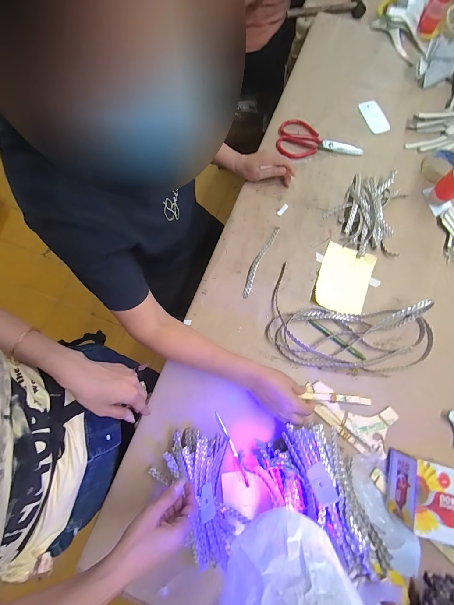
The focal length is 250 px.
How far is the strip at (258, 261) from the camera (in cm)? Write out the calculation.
Opposite edges: (276, 227), (242, 297)
Actual size parallel to the image plane ≈ 17.8 cm
Size in the image = √((276 - 242)² + (297 - 227)²) = 78 px
Distance = focal length × actual size / size in the image = 250 × 17.8 / 78 = 57.1 cm
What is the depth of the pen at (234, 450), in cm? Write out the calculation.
Opposite edges: (216, 412), (248, 486)
Actual size parallel to the image plane ≈ 15.4 cm
Size in the image = √((248 - 216)² + (486 - 412)²) = 81 px
Distance = focal length × actual size / size in the image = 250 × 15.4 / 81 = 47.5 cm
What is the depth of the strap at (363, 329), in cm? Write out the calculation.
Opposite edges: (271, 306), (433, 347)
Actual size parallel to the image plane ≈ 34.1 cm
Size in the image = √((433 - 271)² + (347 - 306)²) = 167 px
Distance = focal length × actual size / size in the image = 250 × 34.1 / 167 = 51.0 cm
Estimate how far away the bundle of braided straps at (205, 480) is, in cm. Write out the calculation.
Opposite edges: (174, 432), (232, 543)
Actual size parallel to the image plane ≈ 21.6 cm
Size in the image = √((232 - 174)² + (543 - 432)²) = 125 px
Distance = focal length × actual size / size in the image = 250 × 21.6 / 125 = 43.2 cm
